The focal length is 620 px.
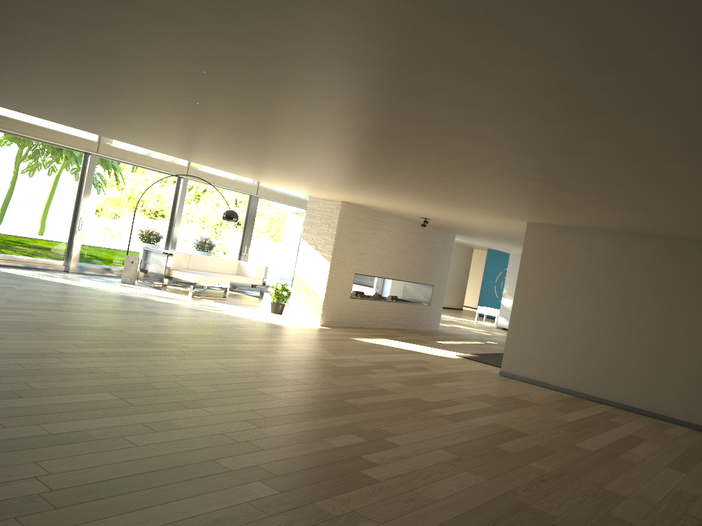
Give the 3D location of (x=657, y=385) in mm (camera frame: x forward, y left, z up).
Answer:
(6691, -3302, -1323)

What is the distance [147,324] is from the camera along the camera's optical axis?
22.3 feet

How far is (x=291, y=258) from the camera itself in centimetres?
1473

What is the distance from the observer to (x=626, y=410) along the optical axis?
269 inches

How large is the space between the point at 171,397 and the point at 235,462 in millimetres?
1138

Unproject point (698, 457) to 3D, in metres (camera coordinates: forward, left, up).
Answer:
(5.15, -2.88, -1.61)

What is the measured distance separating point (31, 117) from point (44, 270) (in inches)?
96.9

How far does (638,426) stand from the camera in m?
6.02

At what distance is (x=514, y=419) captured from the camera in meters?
5.34

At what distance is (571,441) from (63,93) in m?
4.77

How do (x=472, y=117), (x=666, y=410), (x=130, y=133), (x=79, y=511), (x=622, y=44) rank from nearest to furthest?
1. (x=622, y=44)
2. (x=79, y=511)
3. (x=472, y=117)
4. (x=130, y=133)
5. (x=666, y=410)

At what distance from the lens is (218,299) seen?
10616 millimetres

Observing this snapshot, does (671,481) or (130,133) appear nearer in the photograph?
(671,481)

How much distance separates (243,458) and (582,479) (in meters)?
2.16

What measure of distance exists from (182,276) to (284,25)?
8.47m

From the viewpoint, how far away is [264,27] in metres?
2.44

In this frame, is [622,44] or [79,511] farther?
[79,511]

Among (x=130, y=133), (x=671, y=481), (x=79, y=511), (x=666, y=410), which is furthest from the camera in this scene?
(x=666, y=410)

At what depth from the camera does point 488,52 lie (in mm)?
2280

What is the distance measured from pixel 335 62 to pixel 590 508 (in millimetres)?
2698

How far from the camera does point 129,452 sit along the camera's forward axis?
2989mm

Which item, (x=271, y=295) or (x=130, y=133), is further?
(x=271, y=295)

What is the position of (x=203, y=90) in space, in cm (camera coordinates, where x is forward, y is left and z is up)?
(372, 89, 105)
